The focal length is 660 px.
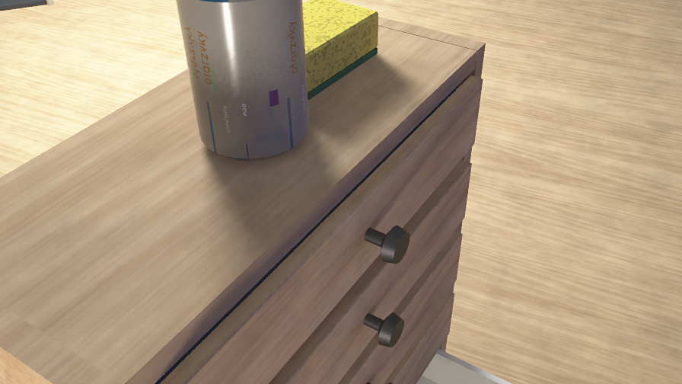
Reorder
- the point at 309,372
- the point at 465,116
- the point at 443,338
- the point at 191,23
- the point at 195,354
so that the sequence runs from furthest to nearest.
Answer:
1. the point at 443,338
2. the point at 465,116
3. the point at 309,372
4. the point at 191,23
5. the point at 195,354

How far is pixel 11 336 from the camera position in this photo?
33.6 cm

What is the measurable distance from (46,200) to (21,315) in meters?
0.099

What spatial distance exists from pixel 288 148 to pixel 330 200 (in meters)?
0.050

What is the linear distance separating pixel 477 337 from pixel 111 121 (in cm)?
62.1

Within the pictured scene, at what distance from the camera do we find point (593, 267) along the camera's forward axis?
103.4 centimetres

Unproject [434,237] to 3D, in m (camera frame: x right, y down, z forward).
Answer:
(0.087, 0.042, 0.614)

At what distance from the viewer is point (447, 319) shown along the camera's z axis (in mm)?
766

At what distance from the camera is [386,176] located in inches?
18.55

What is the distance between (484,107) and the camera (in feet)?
4.650

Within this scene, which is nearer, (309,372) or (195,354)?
(195,354)

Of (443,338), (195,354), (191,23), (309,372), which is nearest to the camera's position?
(195,354)

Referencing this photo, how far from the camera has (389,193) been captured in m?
0.484

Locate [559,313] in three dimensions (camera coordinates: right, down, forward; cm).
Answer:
(31.9, 17.7, 96.1)

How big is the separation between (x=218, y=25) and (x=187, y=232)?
124 millimetres

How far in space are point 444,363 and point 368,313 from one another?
1.068 feet

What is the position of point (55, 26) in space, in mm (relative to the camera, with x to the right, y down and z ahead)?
(-769, -447, 1779)

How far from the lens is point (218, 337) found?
359 millimetres

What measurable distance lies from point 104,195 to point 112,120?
9.3 centimetres

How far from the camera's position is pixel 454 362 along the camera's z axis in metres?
0.804

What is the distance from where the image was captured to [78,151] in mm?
467

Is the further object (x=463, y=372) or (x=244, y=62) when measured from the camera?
(x=463, y=372)
